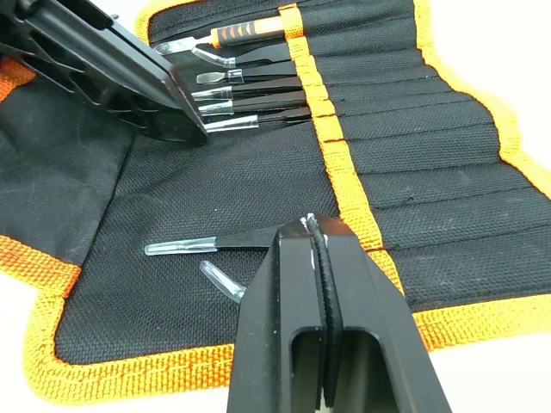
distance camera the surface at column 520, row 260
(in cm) 9.7
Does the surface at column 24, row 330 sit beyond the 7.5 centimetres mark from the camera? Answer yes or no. yes
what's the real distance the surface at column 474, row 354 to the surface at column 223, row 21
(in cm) 19.5
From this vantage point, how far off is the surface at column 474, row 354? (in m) 0.083
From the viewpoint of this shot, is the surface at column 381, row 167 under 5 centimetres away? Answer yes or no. no
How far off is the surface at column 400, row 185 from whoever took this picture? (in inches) 4.6
